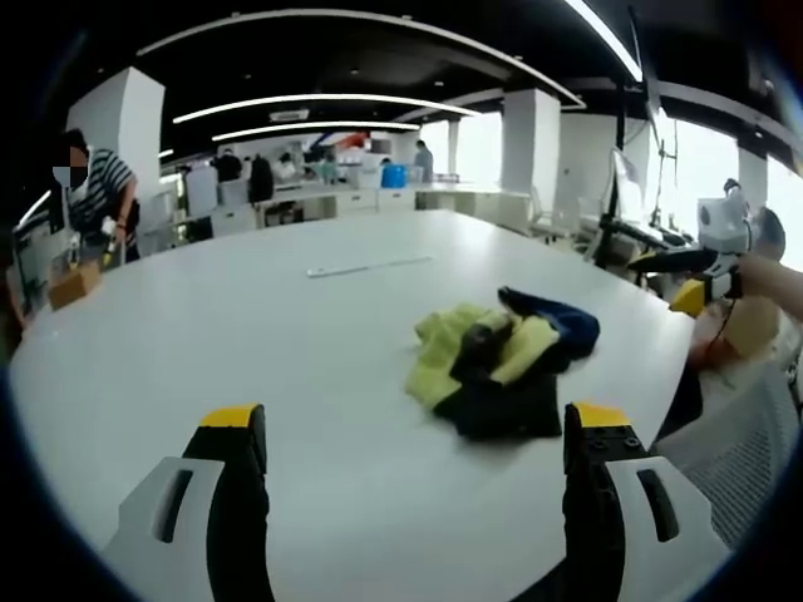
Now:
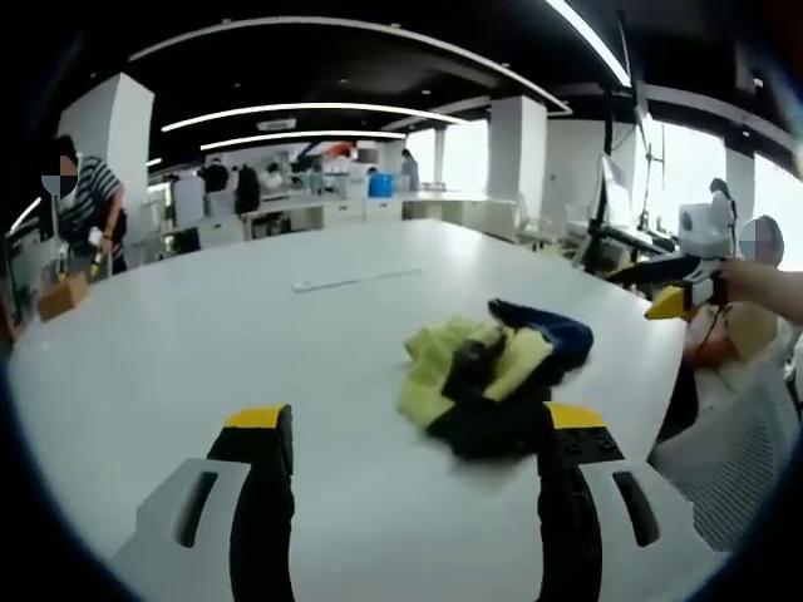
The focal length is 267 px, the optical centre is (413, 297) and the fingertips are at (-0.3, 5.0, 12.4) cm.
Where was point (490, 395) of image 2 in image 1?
[496, 378]
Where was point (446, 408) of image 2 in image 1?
[453, 389]
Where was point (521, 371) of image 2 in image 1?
[527, 357]
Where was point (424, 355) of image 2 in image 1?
[435, 340]
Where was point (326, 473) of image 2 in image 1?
[330, 457]
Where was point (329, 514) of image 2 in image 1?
[330, 502]
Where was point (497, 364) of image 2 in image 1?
[504, 349]
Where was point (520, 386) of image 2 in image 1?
[525, 372]
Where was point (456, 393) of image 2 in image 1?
[463, 374]
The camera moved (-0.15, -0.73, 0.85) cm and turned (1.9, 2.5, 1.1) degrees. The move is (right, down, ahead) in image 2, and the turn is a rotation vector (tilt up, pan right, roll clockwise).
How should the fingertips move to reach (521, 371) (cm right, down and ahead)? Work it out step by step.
Match in image 1: (527, 357)
Lens distortion: small
Corrected for the turn = (527, 357) rotated by (-1.9, -2.5, -1.1) degrees = (515, 363)
Shift in y = 363 − 371 = -8 px, too small to triangulate
Depth ≈ 26.8 cm
Right of the camera ≈ 11.9 cm
Down from the camera ≈ 8.2 cm
Offset = (right, down, depth) − fingertips = (11.9, 8.2, 26.8) − (-0.3, 5.0, 12.4) = (12.2, 3.2, 14.4) cm
Between the fingers? no
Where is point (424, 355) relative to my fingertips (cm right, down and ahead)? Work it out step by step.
Match in image 1: (435, 340)
Lens distortion: small
Corrected for the turn = (435, 340) rotated by (-1.9, -2.5, -1.1) degrees = (424, 349)
Shift in y = 349 − 355 = -6 px, too small to triangulate
Depth ≈ 30.6 cm
Right of the camera ≈ 1.4 cm
Down from the camera ≈ 6.8 cm
Offset = (right, down, depth) − fingertips = (1.4, 6.8, 30.6) − (-0.3, 5.0, 12.4) = (1.7, 1.8, 18.2) cm
Between the fingers? no
